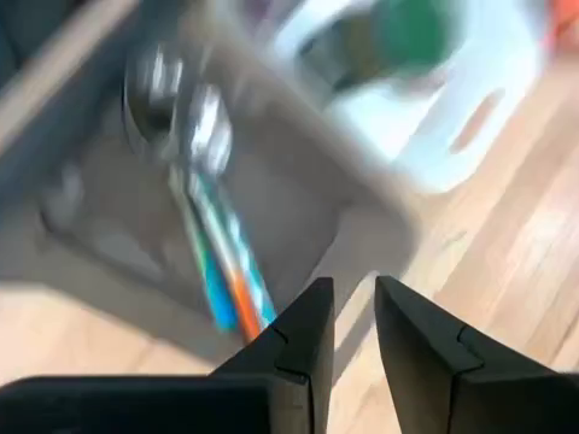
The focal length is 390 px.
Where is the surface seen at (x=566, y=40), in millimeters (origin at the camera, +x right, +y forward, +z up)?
(270, 362, 172)

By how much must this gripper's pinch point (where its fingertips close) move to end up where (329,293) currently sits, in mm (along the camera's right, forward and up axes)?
(-8, -15, 2)

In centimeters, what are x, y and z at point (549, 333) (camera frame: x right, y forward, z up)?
(30.3, 43.1, -13.6)

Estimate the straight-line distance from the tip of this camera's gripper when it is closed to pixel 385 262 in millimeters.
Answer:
231

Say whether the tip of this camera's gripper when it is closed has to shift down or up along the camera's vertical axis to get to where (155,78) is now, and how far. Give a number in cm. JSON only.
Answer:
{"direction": "up", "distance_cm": 10.0}

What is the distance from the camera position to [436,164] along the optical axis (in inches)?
13.01

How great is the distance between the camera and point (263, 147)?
271mm

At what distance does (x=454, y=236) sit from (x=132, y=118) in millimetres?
282

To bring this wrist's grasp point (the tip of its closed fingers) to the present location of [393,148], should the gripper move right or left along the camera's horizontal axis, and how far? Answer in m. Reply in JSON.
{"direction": "right", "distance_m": 0.067}

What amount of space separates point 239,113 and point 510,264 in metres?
0.313

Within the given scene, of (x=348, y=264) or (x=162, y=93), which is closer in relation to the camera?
(x=162, y=93)

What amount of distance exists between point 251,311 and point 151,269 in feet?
0.234

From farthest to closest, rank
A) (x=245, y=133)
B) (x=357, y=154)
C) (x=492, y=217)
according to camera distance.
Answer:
(x=492, y=217) → (x=357, y=154) → (x=245, y=133)

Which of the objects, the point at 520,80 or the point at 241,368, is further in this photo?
the point at 520,80

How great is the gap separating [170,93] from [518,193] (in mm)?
332

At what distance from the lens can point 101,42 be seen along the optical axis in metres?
0.227

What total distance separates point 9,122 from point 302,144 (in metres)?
0.171

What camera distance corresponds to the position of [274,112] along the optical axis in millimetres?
269

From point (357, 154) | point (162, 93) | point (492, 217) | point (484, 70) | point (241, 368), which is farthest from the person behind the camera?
point (492, 217)

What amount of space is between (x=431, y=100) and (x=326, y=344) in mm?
294

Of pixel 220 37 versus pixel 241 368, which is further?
pixel 220 37

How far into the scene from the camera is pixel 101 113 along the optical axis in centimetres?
23.2

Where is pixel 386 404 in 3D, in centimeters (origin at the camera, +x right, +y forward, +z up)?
(9.1, 35.8, -17.6)

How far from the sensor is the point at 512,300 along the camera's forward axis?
0.398m

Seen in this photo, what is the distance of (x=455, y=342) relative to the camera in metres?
0.065

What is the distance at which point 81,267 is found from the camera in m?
0.243

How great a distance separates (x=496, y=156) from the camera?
35.5 centimetres
